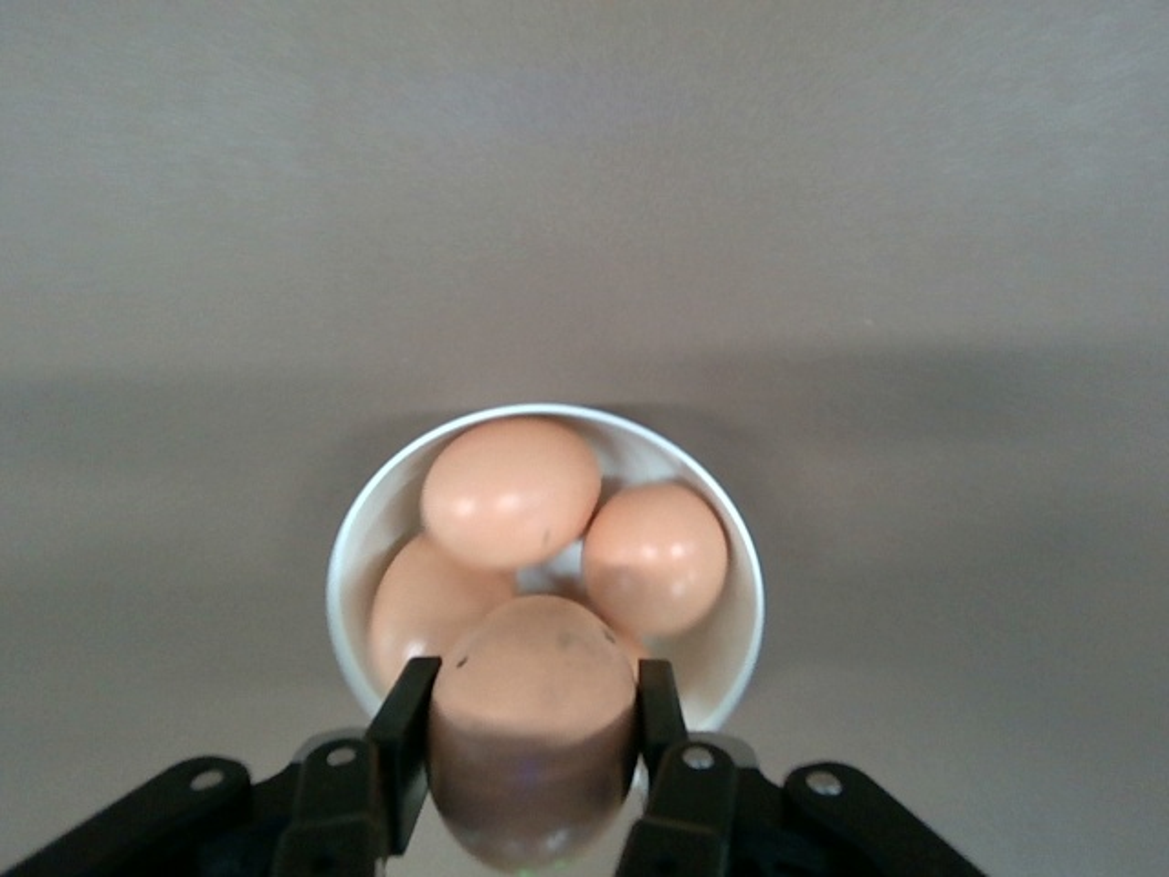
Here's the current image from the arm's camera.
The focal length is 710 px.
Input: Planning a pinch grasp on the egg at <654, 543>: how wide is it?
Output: 4.0 centimetres
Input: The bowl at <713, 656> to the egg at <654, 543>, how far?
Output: 4.4 centimetres
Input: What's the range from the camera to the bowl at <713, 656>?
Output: 20.7 centimetres
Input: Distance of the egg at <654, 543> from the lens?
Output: 18.9 centimetres
